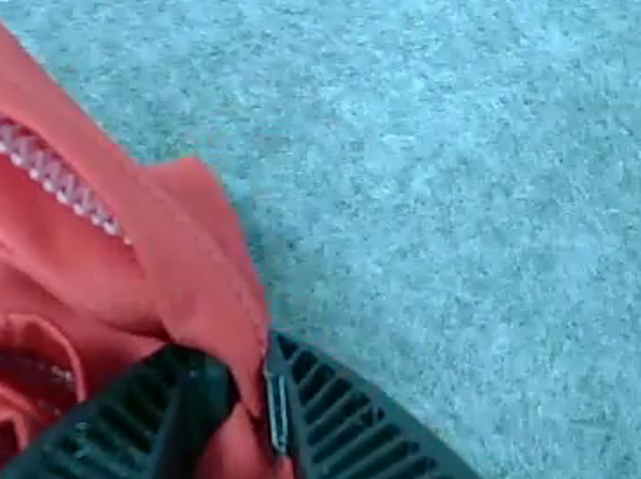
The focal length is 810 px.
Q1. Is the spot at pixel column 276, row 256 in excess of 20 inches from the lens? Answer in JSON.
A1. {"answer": false}

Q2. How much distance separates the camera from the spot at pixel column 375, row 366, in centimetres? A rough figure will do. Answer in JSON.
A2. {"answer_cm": 22}

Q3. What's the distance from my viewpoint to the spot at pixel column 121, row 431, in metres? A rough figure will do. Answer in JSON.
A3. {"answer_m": 0.10}

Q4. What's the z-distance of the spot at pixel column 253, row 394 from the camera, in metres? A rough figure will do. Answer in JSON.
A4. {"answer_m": 0.12}

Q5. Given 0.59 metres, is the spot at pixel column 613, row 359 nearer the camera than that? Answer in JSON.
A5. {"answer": true}

